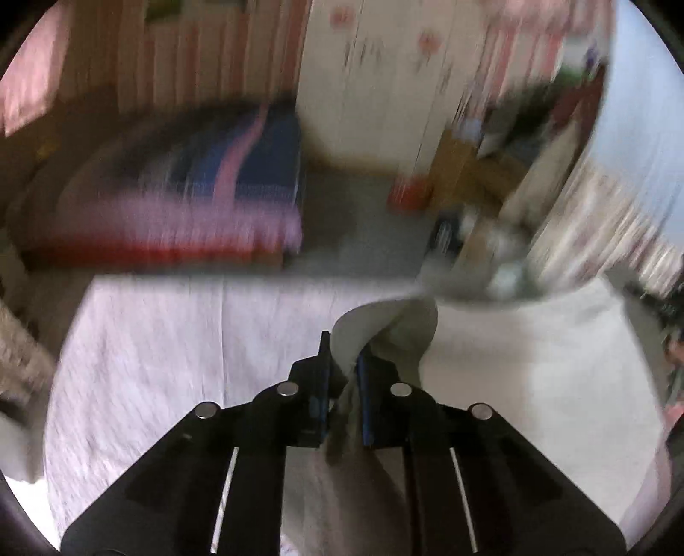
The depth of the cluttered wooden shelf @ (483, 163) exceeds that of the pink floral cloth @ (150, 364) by 1.14 m.
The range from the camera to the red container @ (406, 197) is 1.84 m.
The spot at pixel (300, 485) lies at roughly 0.14 m from the camera.
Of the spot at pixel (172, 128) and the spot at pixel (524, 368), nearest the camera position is the spot at pixel (524, 368).
